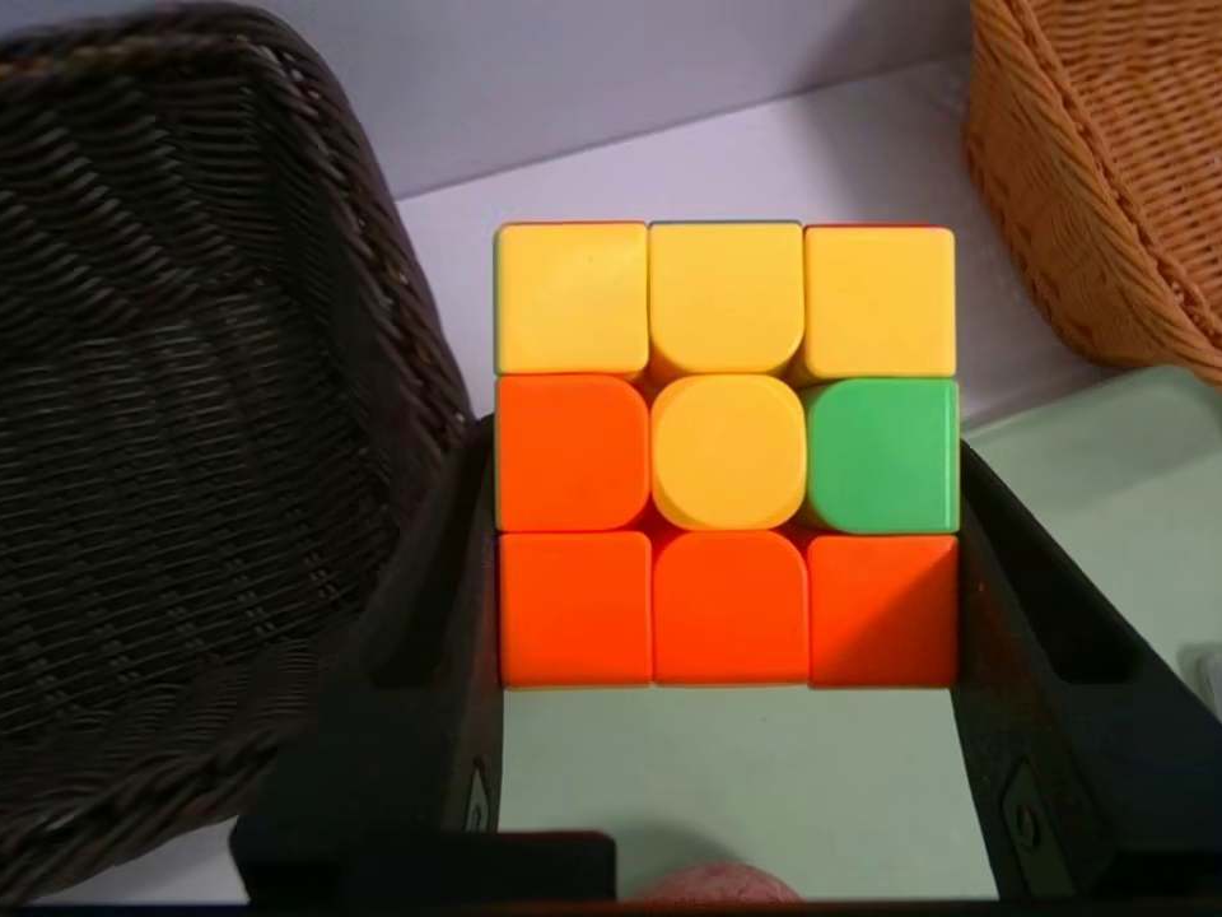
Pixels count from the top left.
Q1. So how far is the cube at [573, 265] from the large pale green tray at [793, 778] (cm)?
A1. 22.6 cm.

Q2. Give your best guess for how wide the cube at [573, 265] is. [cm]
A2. 1.9 cm.

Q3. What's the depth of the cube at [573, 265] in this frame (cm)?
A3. 10.6 cm.

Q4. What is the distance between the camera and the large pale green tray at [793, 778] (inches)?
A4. 11.0 in.

